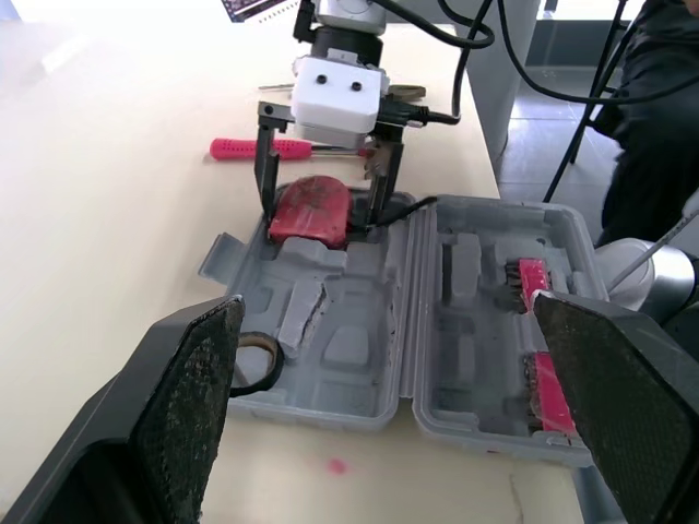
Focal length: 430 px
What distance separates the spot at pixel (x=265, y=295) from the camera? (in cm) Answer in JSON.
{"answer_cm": 28.3}
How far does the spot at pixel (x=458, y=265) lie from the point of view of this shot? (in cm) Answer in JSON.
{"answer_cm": 28.8}
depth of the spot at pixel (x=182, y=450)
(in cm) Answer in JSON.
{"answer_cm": 6.7}
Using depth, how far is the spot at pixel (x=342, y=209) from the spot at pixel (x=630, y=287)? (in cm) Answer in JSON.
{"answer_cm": 26.2}
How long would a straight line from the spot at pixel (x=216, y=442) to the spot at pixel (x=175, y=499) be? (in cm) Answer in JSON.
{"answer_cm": 1.7}
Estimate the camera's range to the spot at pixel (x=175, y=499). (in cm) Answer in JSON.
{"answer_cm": 6.4}
